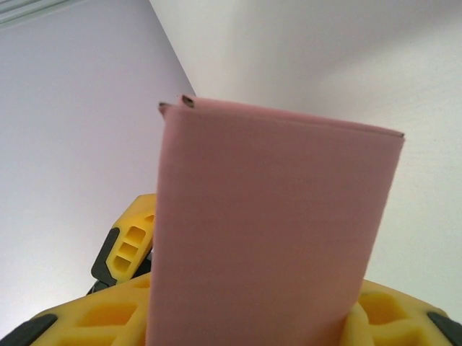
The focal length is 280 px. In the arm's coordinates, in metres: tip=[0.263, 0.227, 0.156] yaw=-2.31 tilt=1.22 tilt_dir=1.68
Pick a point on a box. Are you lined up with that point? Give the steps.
Box: pixel (274, 231)
Going straight down, the gripper lands: right of the picture
Gap right in the picture ≈ -0.005 m
Gap up in the picture ≈ 0.046 m
Picture right, in the arm's axes = (cos(yaw), sin(yaw)) = (cos(-2.31), sin(-2.31)) = (-0.674, -0.739)
Picture up, in the arm's axes = (-sin(yaw), cos(yaw)) = (0.739, -0.674)
Move = gap right * picture right + gap up * picture up = -0.005 * (-0.674, -0.739) + 0.046 * (0.739, -0.674) = (0.037, -0.027) m
Goal = tip + move = (0.263, 0.227) + (0.037, -0.027) = (0.300, 0.200) m
Distance to move = sqrt(0.037^2 + (-0.027)^2) = 0.046 m
Lined up (within 0.02 m)? 0.046 >= 0.02, so no
